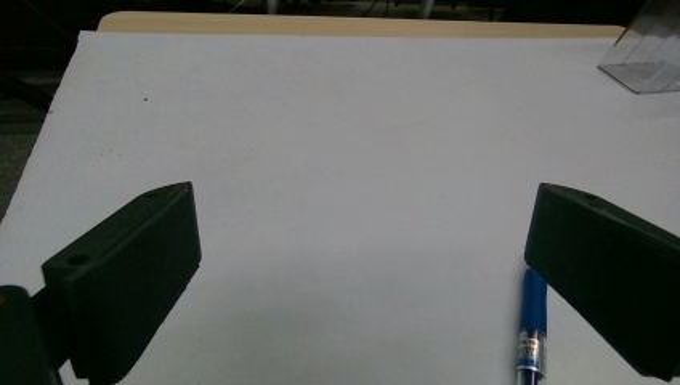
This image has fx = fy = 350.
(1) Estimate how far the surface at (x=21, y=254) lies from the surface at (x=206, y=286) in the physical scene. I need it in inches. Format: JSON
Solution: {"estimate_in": 3.6}
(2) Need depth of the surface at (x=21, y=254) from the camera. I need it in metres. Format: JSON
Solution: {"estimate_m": 0.169}
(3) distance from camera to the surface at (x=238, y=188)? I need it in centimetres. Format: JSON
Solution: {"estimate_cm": 21.6}
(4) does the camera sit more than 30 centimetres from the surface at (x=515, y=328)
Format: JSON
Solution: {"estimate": false}
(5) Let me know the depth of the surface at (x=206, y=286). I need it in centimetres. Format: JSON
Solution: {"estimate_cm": 17.1}
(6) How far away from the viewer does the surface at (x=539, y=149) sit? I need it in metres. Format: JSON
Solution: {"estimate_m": 0.288}
